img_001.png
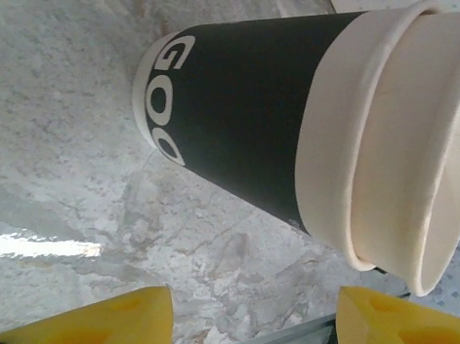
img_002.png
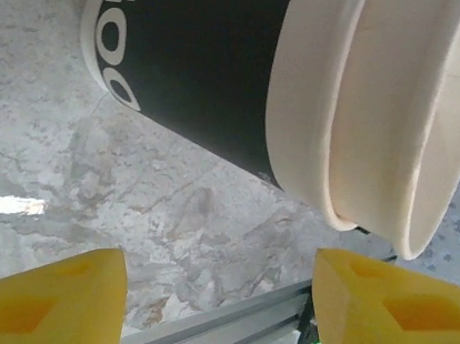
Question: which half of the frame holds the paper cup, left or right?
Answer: right

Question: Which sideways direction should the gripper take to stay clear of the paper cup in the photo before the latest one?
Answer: left

